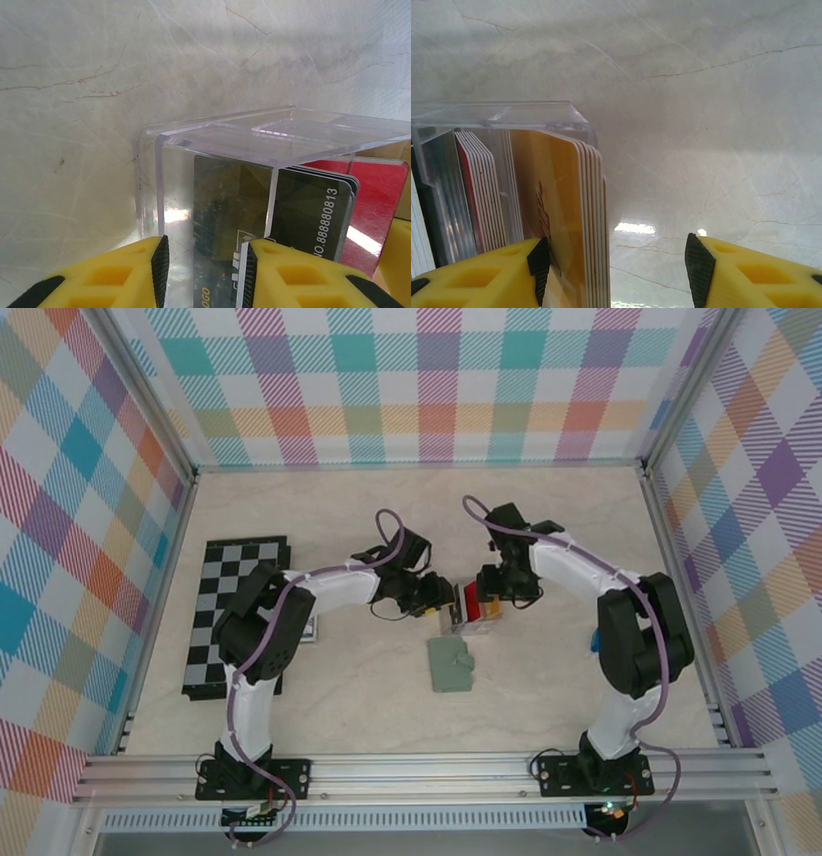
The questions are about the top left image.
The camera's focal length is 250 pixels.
gap fingertips the tray at 218,138	1.7 inches.
